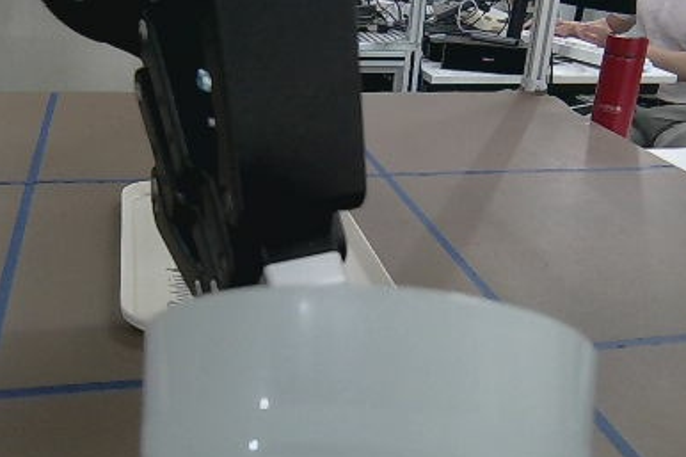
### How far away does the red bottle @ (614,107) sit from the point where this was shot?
1310 mm

